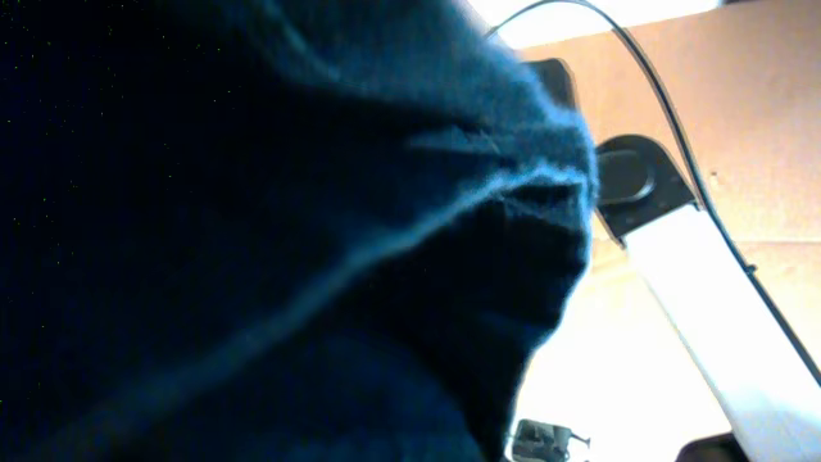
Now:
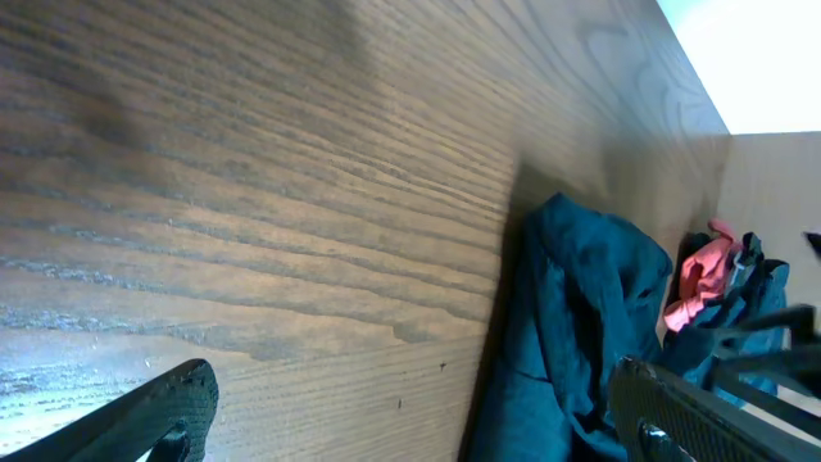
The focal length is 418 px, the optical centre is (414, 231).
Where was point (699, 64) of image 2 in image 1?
out of view
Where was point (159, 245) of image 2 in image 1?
out of view
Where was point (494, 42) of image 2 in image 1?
out of view
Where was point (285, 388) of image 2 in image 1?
out of view
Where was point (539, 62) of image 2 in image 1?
out of view
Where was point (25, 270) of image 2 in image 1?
out of view
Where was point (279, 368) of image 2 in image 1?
out of view
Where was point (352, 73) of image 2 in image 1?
out of view
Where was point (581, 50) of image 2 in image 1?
out of view
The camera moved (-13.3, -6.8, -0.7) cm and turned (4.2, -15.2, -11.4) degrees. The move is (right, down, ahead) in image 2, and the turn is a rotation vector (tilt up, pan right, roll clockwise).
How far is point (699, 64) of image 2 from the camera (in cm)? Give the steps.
In image 1: out of view, so can't triangulate
Depth by eye ≈ 58.8 cm
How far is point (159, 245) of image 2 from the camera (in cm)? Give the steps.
In image 1: out of view, so can't triangulate
Depth by eye ≈ 14.3 cm
